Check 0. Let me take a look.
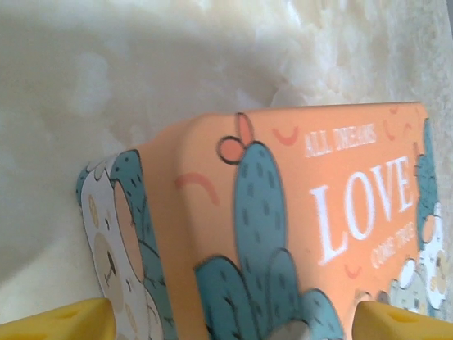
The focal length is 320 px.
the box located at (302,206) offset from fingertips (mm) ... right: 20; up: 29; forward: 15
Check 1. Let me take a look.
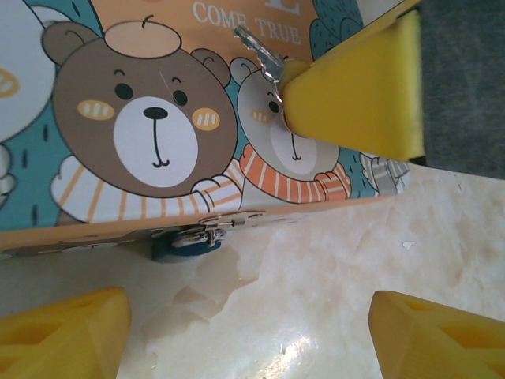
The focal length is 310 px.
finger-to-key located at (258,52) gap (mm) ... 80
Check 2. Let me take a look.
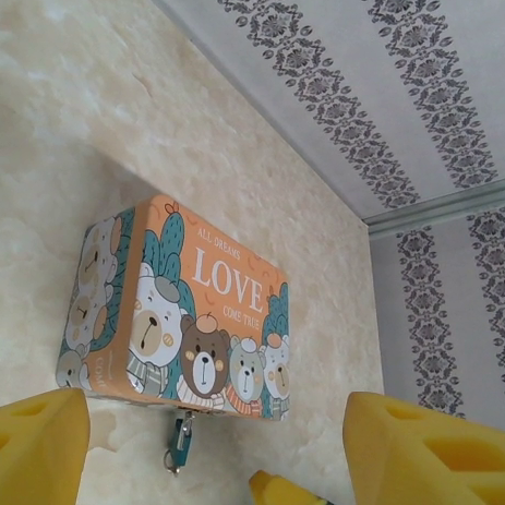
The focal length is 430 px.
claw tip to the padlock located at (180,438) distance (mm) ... 258
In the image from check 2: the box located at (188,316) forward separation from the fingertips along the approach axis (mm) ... 163
